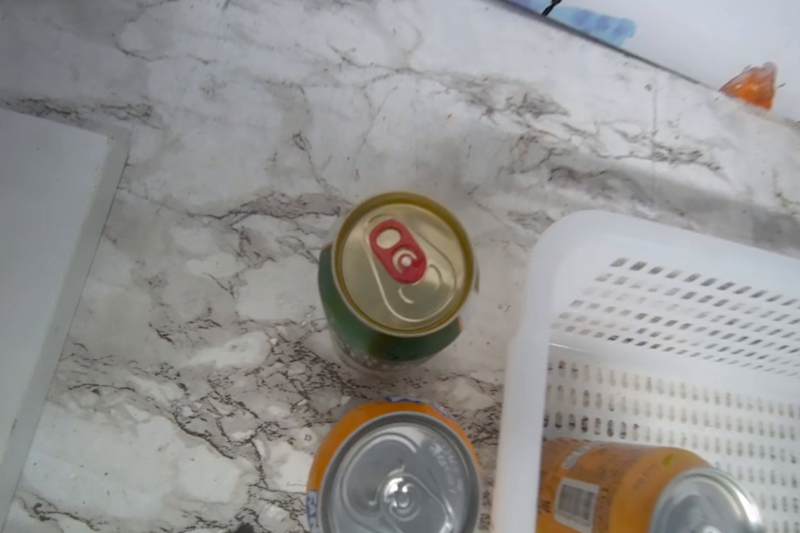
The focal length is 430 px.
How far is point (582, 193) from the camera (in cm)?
32.3
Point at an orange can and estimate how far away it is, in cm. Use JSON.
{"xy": [621, 495], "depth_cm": 16.8}
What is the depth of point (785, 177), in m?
0.380
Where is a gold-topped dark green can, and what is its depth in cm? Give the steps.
Pixel: (397, 260)
Edge pixels: (321, 300), (474, 259)
Size in pixels = sqrt((474 - 321)^2 + (300 - 259)^2) = 158 px
Actual size ≈ 5.9 cm
Depth = focal length * actual size / size in pixels = 430 * 5.9 / 158 = 16.1 cm
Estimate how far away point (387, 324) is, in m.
0.154
